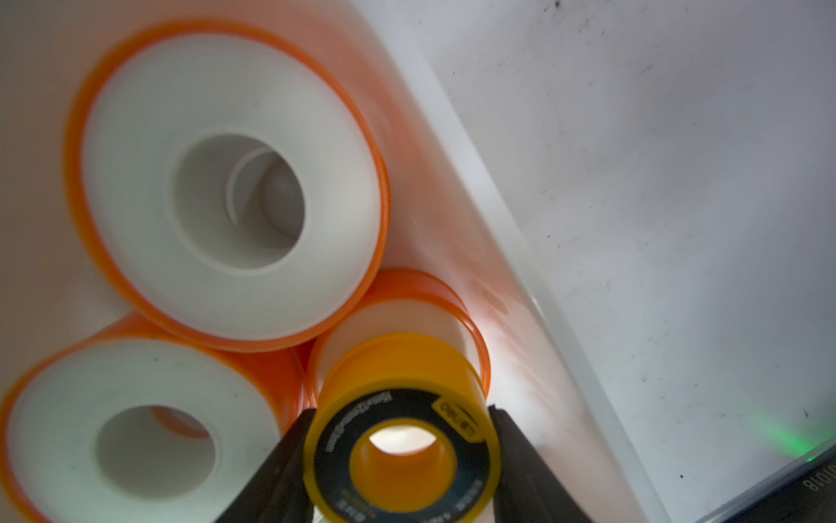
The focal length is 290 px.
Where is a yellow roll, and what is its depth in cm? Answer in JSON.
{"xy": [405, 380], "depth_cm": 7.1}
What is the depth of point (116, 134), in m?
0.063
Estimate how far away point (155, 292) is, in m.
0.072
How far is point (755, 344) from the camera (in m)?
0.153
